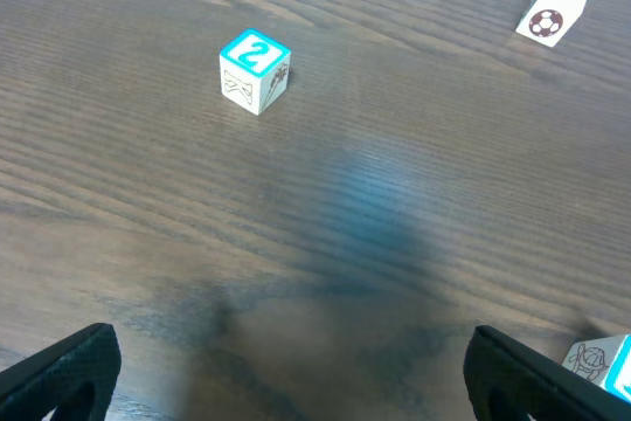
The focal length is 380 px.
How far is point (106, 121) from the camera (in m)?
0.216
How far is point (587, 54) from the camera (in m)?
0.287
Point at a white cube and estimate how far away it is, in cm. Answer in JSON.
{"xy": [254, 59], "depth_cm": 20.6}
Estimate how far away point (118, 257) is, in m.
0.182
